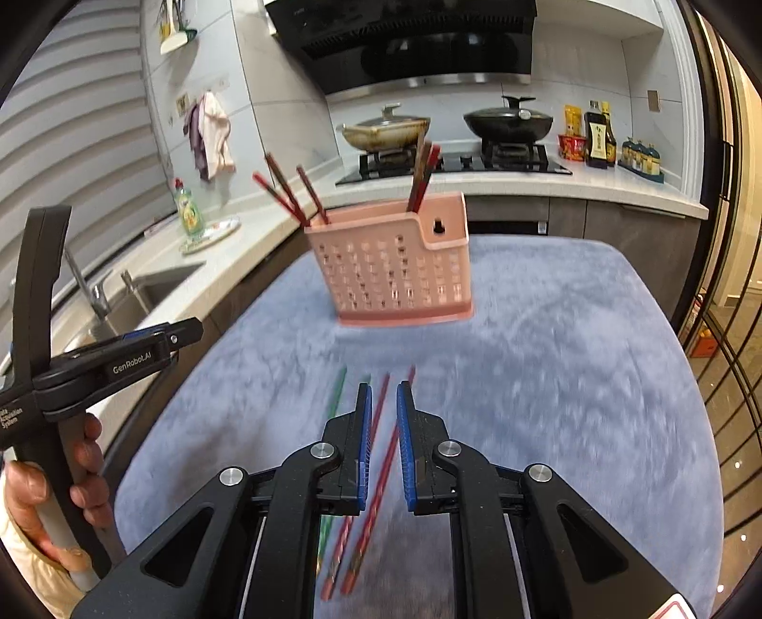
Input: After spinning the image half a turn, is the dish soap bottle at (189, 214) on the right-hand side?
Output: yes
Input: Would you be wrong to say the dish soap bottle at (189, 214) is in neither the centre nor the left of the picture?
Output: yes
